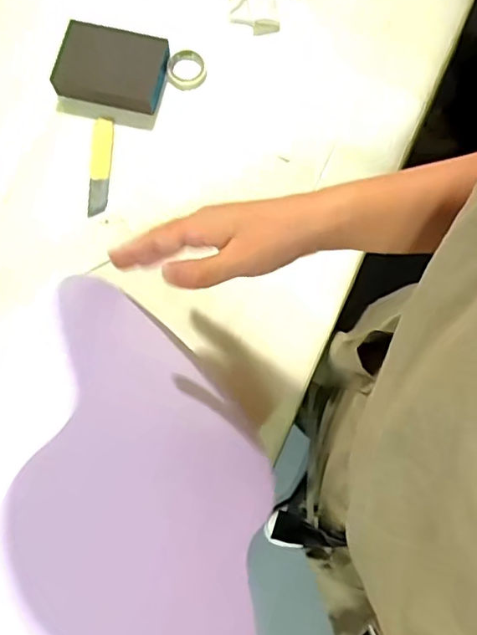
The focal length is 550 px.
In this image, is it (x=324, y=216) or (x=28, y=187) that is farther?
(x=28, y=187)

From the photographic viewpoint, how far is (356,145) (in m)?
0.551

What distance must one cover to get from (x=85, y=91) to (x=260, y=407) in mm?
345

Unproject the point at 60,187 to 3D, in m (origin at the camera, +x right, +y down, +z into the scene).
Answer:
(-0.171, -0.124, 0.529)

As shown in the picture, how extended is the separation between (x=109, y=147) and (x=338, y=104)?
233 mm

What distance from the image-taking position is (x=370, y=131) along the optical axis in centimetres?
54.5

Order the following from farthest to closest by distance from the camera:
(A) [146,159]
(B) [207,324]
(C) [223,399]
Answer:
(A) [146,159], (B) [207,324], (C) [223,399]

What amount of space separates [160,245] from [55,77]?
0.871 ft

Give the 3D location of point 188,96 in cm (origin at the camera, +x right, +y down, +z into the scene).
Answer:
(-5.0, -22.2, 55.4)

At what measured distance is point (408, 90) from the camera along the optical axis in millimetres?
553

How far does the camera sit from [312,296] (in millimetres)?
500

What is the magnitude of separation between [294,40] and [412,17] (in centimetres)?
13.8

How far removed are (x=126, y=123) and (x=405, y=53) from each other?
0.947 ft

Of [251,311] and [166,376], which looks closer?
[166,376]

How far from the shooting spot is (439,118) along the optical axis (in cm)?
127.4

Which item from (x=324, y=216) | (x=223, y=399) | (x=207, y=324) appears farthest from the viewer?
(x=207, y=324)

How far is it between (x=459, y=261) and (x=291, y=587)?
428mm

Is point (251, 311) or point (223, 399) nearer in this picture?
point (223, 399)

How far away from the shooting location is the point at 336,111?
0.553 metres

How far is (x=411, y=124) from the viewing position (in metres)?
0.546

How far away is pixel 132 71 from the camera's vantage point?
52.7cm

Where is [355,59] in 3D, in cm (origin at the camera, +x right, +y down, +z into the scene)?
(11.8, -26.1, 55.6)

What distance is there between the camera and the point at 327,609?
1.716ft
